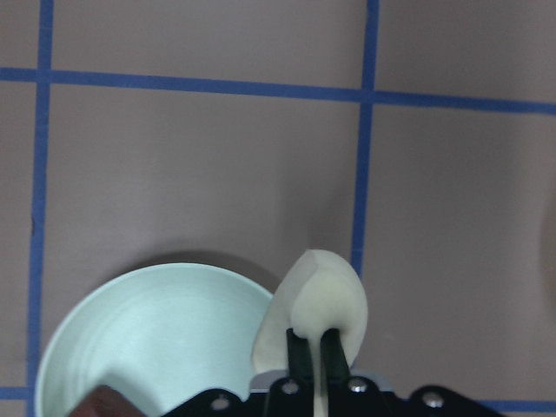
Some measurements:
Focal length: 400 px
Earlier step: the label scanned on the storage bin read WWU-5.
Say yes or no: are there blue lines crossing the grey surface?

Yes, blue lines cross the grey surface.

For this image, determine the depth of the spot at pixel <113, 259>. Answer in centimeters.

Approximately 30.3 centimeters

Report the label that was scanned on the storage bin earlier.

The storage bin's label read WWU-5.

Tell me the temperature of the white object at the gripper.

I can't tell its temperature from a photo.

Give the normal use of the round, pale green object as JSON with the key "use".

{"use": "holding or serving food"}

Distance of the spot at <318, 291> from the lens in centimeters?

Approximately 16.7 centimeters

